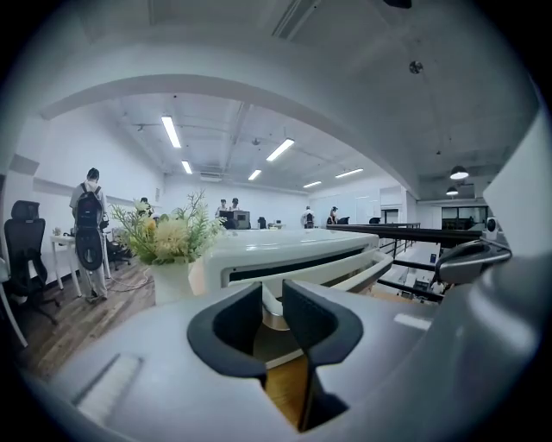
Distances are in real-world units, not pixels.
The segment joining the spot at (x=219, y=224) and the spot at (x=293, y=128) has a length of 3805mm.
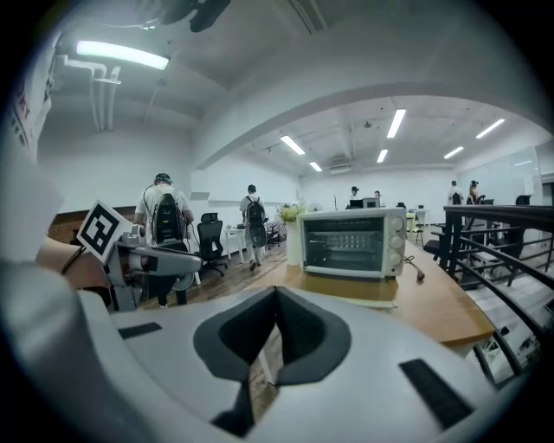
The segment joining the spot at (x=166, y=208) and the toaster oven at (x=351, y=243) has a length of 1379mm.
